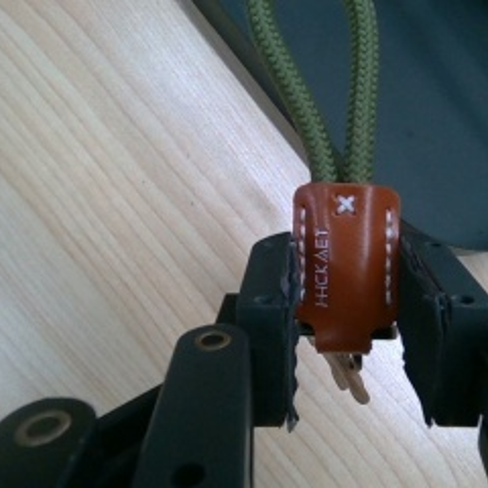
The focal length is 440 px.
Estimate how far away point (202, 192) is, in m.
0.224
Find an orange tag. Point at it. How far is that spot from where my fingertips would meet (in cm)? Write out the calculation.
Where the fingertips would meet: at (343, 269), depth ≈ 11.2 cm
Orange tag: at (346, 212), depth ≈ 9.2 cm
Forward = object depth - fingertip depth = 9.2 - 11.2 = -2.0 cm
Right of the fingertips ≈ -0.1 cm
Down from the fingertips ≈ -1.3 cm
Total distance = sqrt(forward^2 + right^2 + down^2) = sqrt((-2.0)^2 + (-0.1)^2 + (-1.3)^2) = 2.4 cm
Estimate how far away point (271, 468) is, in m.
0.211
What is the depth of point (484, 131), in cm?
25.2
